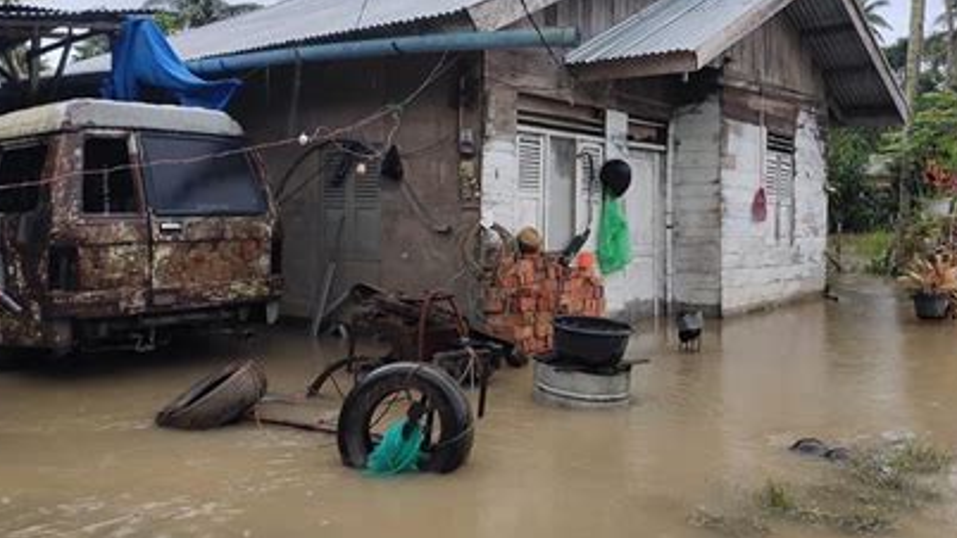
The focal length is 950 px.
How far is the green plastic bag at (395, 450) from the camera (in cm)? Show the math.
Opposite edges: (369, 454), (422, 454)
Actual size: about 28.8 cm
Size in the image = 422 - 369 = 53 px
Distance from the camera = focal length * actual size / size in the image = 950 * 28.8 / 53 = 516.2 cm
